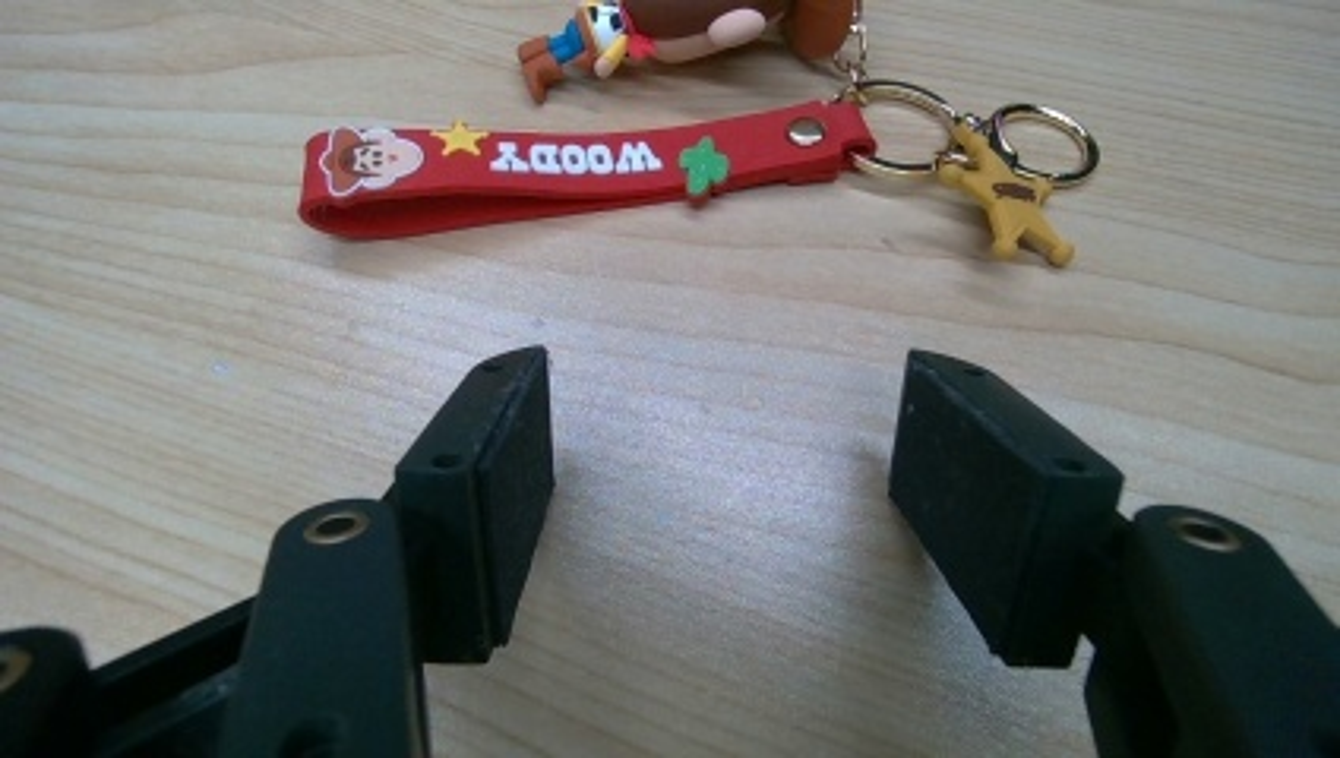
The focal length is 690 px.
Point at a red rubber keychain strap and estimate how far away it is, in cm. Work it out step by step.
Location: (396, 181)
Opposite edges: (306, 188), (873, 145)
Span in pixels = √((873 - 306)² + (188 - 145)²) = 569 px
Real span ≈ 10.7 cm
Distance from the camera = focal length · real span / span in pixels = 690 · 10.7 / 569 = 13.0 cm
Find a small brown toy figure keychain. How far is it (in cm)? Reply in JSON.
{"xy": [652, 39], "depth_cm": 14.5}
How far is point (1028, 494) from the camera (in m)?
0.067
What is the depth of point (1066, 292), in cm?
12.8
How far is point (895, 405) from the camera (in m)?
0.116
